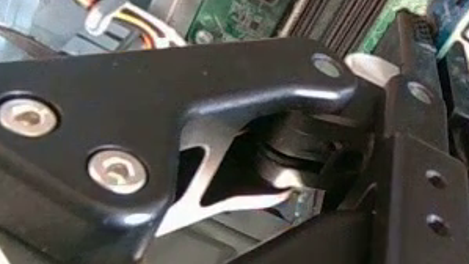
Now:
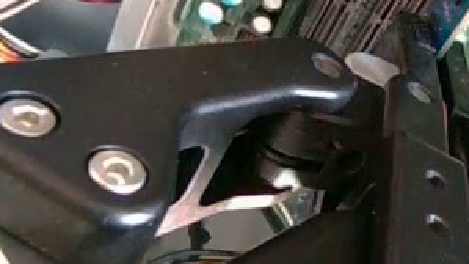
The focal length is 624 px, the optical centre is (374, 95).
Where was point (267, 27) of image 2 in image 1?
out of view
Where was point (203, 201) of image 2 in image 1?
on the gripper
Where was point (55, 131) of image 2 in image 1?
on the gripper
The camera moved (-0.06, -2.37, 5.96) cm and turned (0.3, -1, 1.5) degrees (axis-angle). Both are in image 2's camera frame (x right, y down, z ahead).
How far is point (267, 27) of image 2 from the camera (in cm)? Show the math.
Match in image 1: out of view, so can't triangulate
Estimated depth ~ 19.3 cm
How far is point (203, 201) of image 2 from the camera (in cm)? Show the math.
Match in image 1: it moves with the camera, so can't triangulate
Estimated depth ~ 10.3 cm
